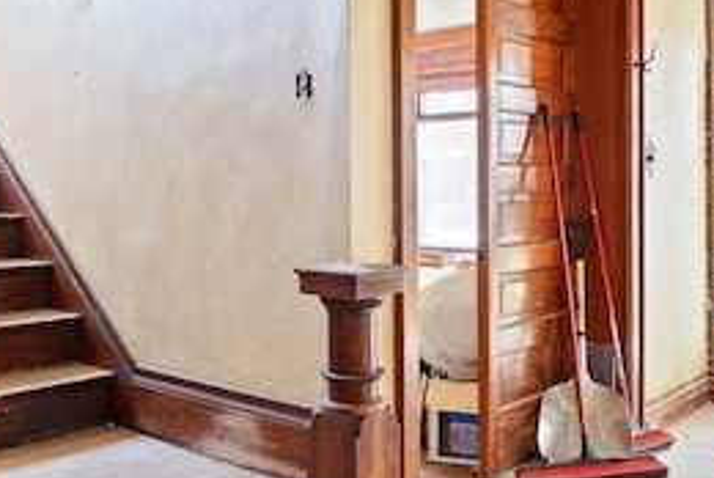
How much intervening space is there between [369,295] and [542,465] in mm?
1752

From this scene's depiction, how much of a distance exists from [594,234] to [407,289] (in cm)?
158

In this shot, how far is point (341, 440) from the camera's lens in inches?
84.2

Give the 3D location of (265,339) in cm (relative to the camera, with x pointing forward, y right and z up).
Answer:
(247, -27, -28)

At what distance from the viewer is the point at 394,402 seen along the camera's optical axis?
2.44m

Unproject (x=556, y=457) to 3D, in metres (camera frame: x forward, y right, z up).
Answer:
(3.40, 0.79, -0.85)

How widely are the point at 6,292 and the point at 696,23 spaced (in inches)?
136

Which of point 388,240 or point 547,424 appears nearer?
point 388,240

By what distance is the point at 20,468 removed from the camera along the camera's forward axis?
98.1 inches

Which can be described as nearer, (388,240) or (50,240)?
(388,240)

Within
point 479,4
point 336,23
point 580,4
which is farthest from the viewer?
point 580,4

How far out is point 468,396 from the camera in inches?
141

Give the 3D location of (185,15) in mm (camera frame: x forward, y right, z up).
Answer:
(2624, -543, 712)

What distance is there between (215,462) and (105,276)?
85cm

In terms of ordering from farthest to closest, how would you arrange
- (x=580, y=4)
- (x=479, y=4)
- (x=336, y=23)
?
(x=580, y=4) > (x=479, y=4) > (x=336, y=23)

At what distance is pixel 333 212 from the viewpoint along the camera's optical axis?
2.27 meters

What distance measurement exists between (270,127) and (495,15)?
1.24 m

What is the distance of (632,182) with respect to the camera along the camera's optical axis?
365 centimetres

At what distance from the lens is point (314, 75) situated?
7.48ft

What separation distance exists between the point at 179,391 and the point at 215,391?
165 mm

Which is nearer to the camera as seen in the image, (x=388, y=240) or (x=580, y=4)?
(x=388, y=240)

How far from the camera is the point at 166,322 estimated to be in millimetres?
2776

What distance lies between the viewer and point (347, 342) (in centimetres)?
209
